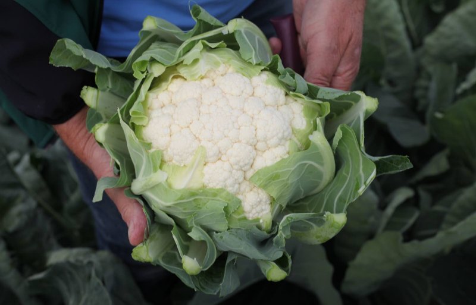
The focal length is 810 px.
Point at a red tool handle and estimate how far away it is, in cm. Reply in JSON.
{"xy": [288, 42], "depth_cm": 90.6}
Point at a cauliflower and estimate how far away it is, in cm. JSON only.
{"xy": [225, 129], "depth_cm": 77.3}
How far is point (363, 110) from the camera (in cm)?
77.9
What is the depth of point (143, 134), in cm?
78.7
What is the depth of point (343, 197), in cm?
78.3
